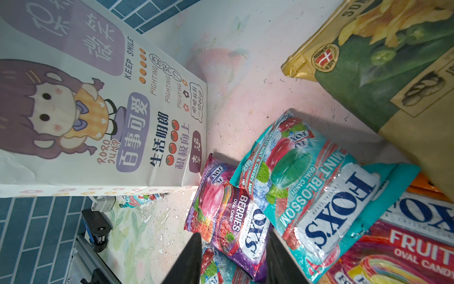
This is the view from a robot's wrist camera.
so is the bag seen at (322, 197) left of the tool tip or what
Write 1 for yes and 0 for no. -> 0
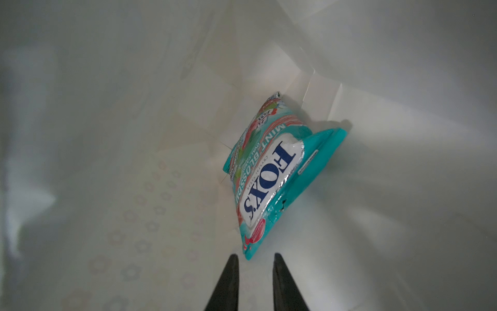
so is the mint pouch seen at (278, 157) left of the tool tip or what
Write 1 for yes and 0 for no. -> 0
